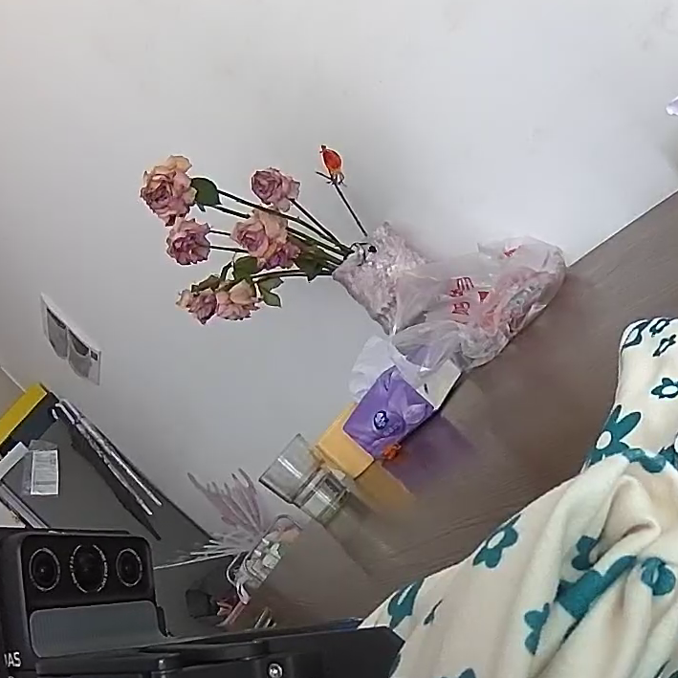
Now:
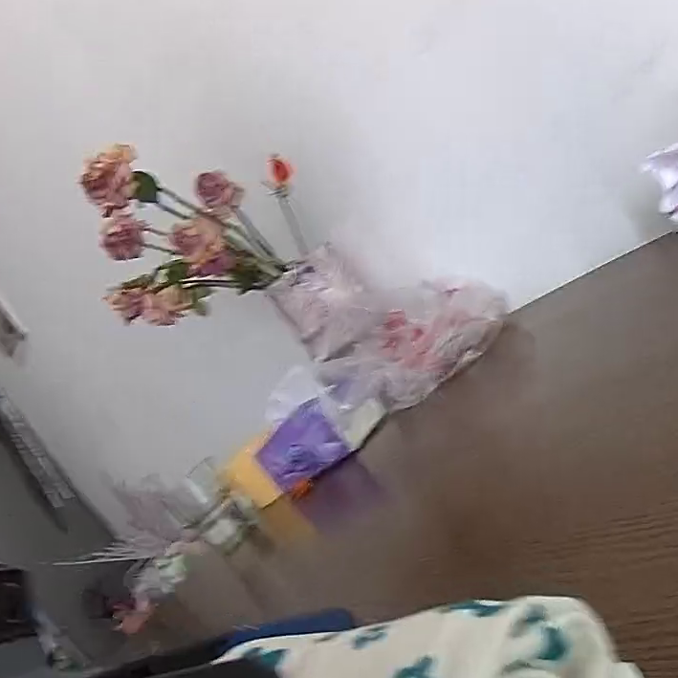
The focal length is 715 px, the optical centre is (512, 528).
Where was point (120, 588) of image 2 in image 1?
[223, 584]
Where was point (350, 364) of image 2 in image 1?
[424, 331]
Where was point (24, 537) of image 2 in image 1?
hidden
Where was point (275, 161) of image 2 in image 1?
[326, 151]
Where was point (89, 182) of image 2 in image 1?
[149, 194]
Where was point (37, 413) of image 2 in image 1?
[120, 426]
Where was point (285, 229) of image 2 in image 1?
[344, 213]
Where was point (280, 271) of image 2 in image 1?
[345, 253]
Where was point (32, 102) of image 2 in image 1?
[76, 131]
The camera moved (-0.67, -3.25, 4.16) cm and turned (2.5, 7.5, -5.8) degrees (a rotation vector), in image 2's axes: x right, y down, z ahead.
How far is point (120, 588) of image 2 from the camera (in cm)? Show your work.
Same point in image 1: (223, 584)
Lens distortion: too large to triangulate
Depth by eye ≈ 273.5 cm
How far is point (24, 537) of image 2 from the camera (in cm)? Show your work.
Same point in image 1: hidden, so can't triangulate
Depth by eye ≈ 270.0 cm
